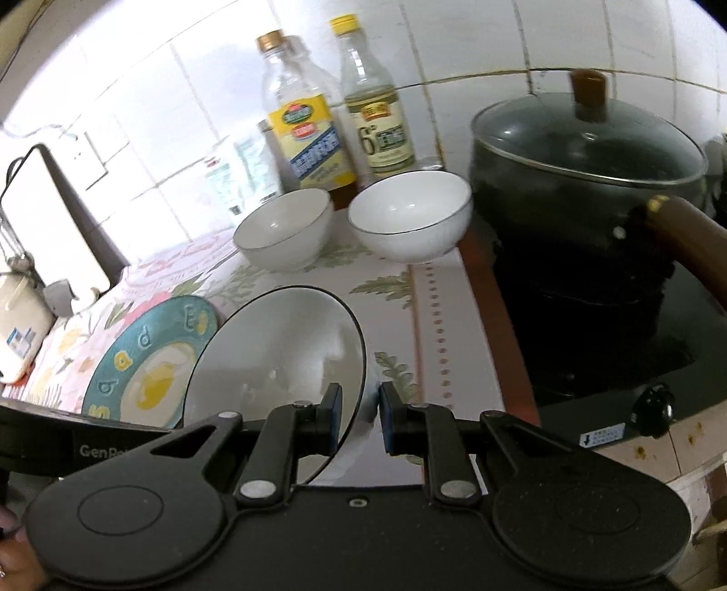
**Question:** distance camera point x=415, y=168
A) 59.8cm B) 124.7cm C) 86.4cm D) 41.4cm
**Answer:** D) 41.4cm

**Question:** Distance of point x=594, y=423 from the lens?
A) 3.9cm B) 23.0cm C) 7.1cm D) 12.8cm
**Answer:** B) 23.0cm

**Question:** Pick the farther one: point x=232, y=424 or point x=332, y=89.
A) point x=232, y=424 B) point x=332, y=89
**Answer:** B) point x=332, y=89

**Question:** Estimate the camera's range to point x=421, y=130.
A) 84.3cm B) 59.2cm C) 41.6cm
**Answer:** C) 41.6cm

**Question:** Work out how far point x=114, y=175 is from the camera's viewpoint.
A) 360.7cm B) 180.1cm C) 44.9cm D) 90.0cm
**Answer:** C) 44.9cm

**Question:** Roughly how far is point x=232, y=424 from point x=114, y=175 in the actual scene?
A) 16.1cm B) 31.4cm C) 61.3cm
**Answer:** C) 61.3cm

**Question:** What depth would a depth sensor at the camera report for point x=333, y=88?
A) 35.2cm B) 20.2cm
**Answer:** A) 35.2cm

